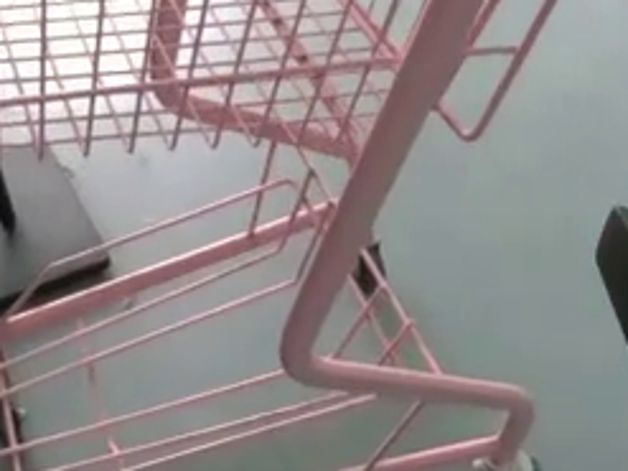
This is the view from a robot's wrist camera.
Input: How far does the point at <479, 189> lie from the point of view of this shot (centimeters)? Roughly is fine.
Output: Around 142cm.
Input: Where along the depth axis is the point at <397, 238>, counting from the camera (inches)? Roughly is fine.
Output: 53in, roughly.
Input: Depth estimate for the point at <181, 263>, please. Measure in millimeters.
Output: Close to 1058mm.
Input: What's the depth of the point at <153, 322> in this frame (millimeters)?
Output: 1140mm from the camera.
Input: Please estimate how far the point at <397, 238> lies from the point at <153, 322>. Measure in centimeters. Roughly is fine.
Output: It's about 42cm.
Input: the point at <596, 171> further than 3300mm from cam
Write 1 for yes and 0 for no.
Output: 0
